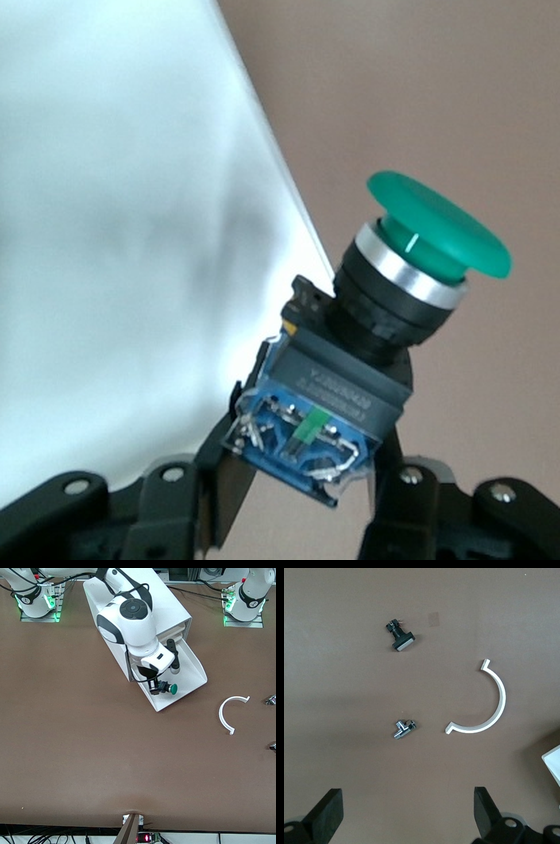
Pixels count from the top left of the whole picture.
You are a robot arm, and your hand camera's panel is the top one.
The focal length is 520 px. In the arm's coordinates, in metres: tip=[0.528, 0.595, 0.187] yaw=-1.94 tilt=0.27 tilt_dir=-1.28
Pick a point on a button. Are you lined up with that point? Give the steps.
Button: pixel (433, 237)
Going straight down, the gripper lands at: (313, 436)
Error right in the picture ≈ 0.016 m
Error up in the picture ≈ 0.059 m
Picture right, in the arm's axes = (cos(yaw), sin(yaw)) = (cos(-1.94), sin(-1.94)) = (-0.361, -0.933)
Picture up, in the arm's axes = (-sin(yaw), cos(yaw)) = (0.933, -0.361)
Move = error right × picture right + error up × picture up = 0.016 × (-0.361, -0.933) + 0.059 × (0.933, -0.361) = (0.049, -0.036) m
New position = tip + move = (0.528, 0.595) + (0.049, -0.036) = (0.577, 0.559) m
Length of the move = √(0.049² + (-0.036)²) = 0.061 m
Lined up (within 0.02 m)? 0.061 ≥ 0.02, so no
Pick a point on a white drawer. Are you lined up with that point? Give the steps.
White drawer: pixel (73, 217)
Going straight down, the gripper lands at: (313, 436)
Error right in the picture ≈ -0.114 m
Error up in the picture ≈ 0.084 m
Picture right, in the arm's axes = (cos(yaw), sin(yaw)) = (cos(-1.94), sin(-1.94)) = (-0.361, -0.933)
Picture up, in the arm's axes = (-sin(yaw), cos(yaw)) = (0.933, -0.361)
Move = error right × picture right + error up × picture up = -0.114 × (-0.361, -0.933) + 0.084 × (0.933, -0.361) = (0.120, 0.076) m
New position = tip + move = (0.528, 0.595) + (0.120, 0.076) = (0.648, 0.671) m
Length of the move = √(0.120² + 0.076²) = 0.142 m
Lined up (within 0.02 m)? 0.142 ≥ 0.02, so no
